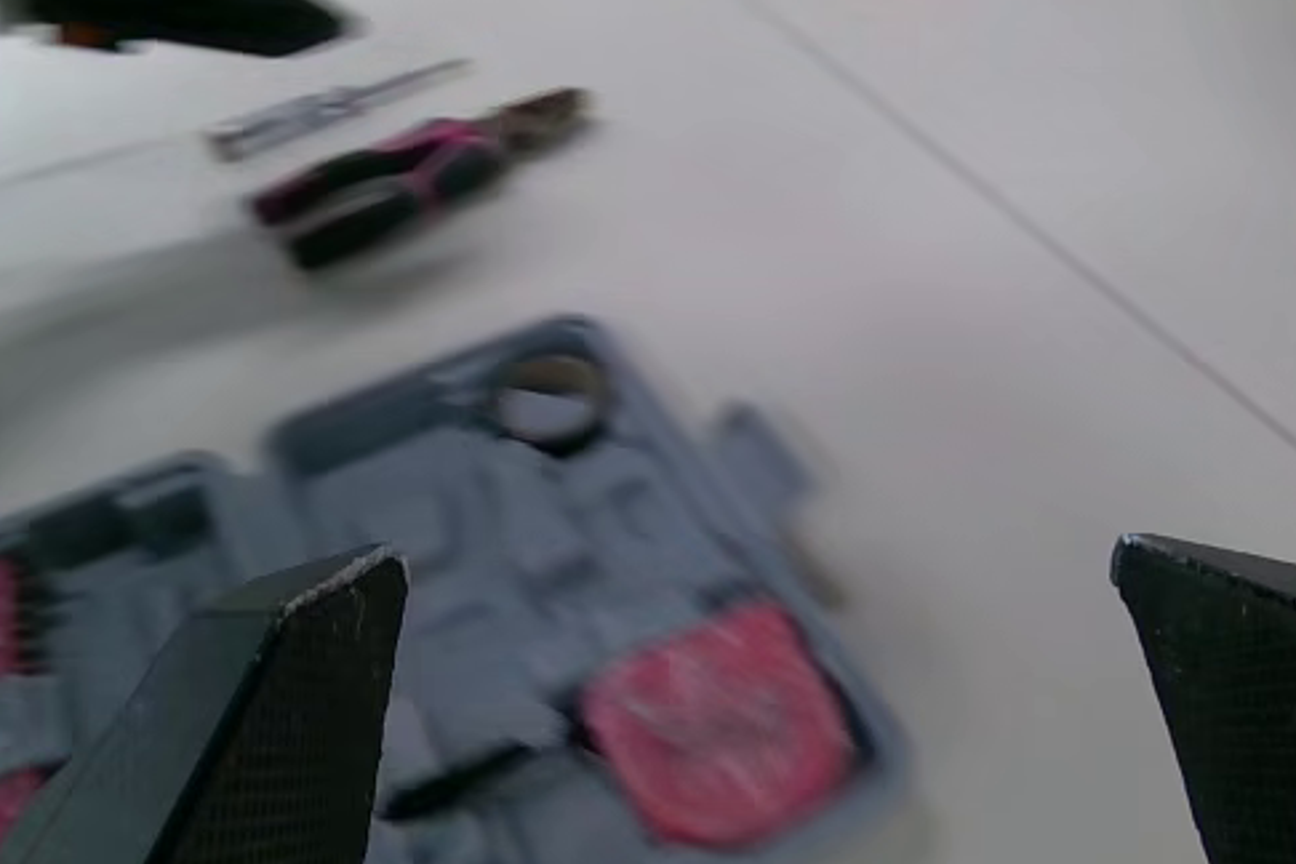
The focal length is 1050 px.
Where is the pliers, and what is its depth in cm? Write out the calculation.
Pixel: (358, 198)
Edges: (275, 236), (585, 93)
Apparent size = √((585 − 275)² + (236 − 93)²) = 341 px
Physical size ≈ 14.8 cm
Depth = focal length × physical size / apparent size = 1050 × 14.8 / 341 = 45.6 cm
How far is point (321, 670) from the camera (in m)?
0.080
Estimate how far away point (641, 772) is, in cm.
24.7
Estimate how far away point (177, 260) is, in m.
0.421
